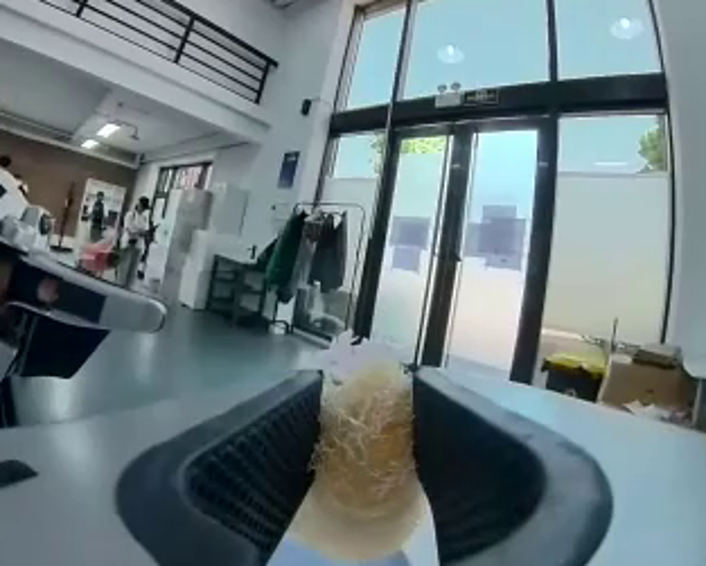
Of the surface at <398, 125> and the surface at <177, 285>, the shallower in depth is the surface at <398, 125>.
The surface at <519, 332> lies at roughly 2.46 meters from the camera.
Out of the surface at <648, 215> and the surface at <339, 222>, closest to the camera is the surface at <648, 215>.
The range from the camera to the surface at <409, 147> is 3.13 meters.
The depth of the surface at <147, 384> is 1.98 meters.
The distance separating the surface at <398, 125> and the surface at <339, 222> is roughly 1.16 meters.
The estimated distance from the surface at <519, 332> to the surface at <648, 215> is 1.26 meters.
